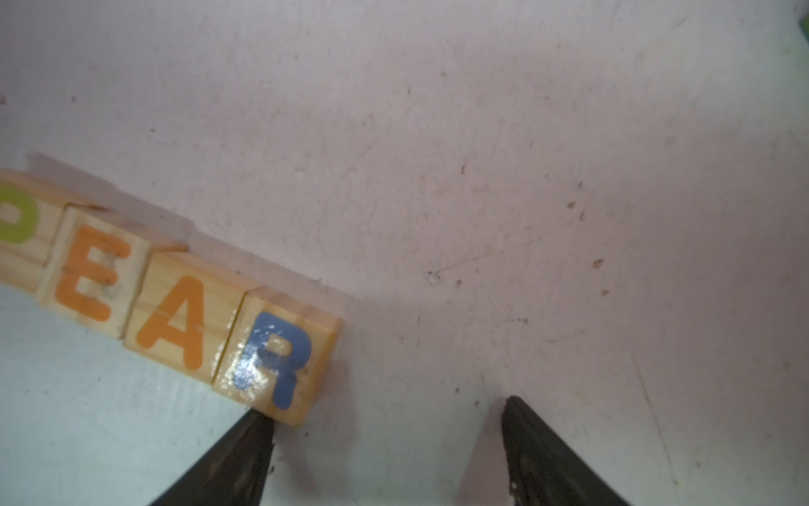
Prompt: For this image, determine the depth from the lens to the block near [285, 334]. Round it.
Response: around 0.09 m

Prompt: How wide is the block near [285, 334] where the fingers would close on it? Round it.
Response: around 0.03 m

